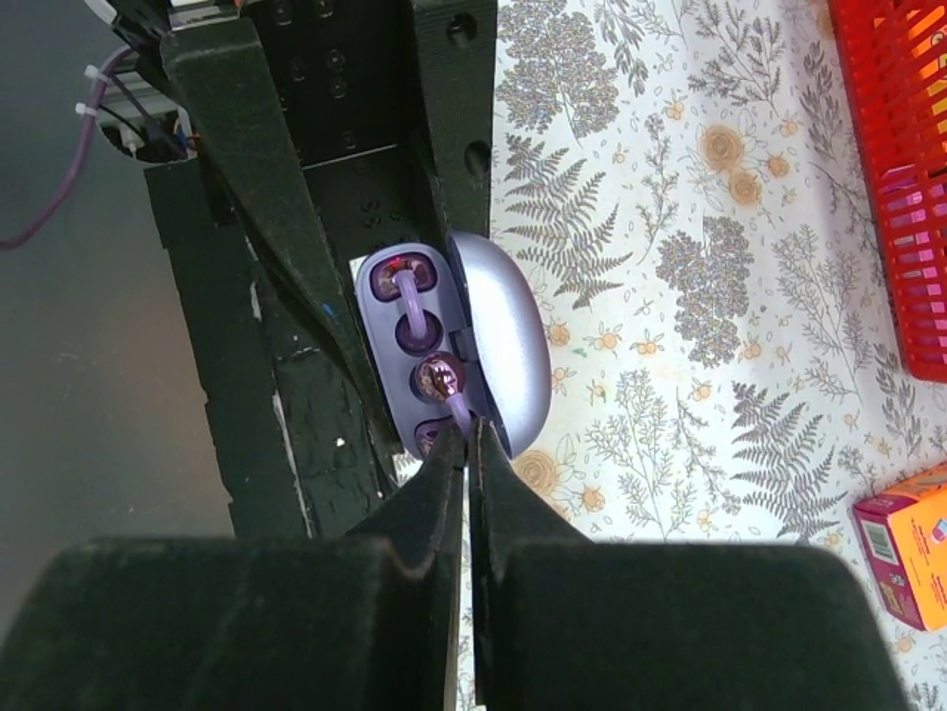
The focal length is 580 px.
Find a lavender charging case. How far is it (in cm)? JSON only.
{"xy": [478, 296], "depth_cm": 14.1}
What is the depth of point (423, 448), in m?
0.165
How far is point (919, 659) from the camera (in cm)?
51.6
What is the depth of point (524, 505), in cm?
9.2
